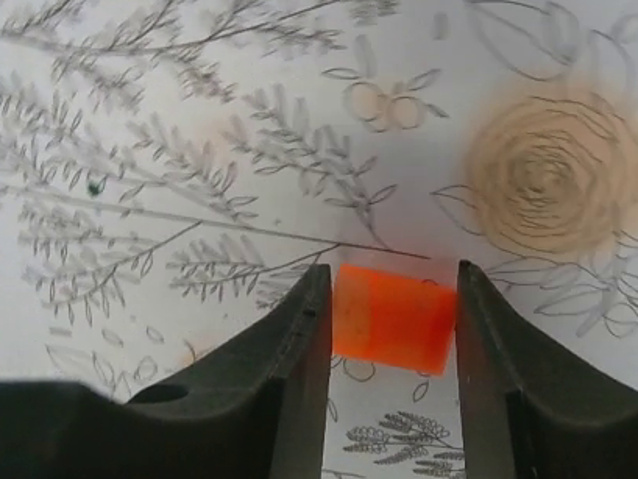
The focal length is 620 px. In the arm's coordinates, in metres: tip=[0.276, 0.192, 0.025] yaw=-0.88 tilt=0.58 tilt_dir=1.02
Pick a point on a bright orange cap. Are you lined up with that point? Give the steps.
Bright orange cap: at (393, 320)
Spot straight below the gripper: (407, 258)
Gap right in the picture ≈ -0.001 m
Gap up in the picture ≈ -0.014 m
Picture right, in the arm's axes = (cos(yaw), sin(yaw)) = (cos(-0.88), sin(-0.88)) = (0.637, -0.771)
Picture up, in the arm's axes = (-sin(yaw), cos(yaw)) = (0.771, 0.637)
Move = gap right * picture right + gap up * picture up = -0.001 * (0.637, -0.771) + (-0.014) * (0.771, 0.637) = (-0.011, -0.008) m
Target = tip + move = (0.276, 0.192) + (-0.011, -0.008) = (0.265, 0.184) m
Length of the move = sqrt((-0.011)^2 + (-0.008)^2) = 0.014 m
Lined up (within 0.02 m)? 0.014 < 0.02, so yes
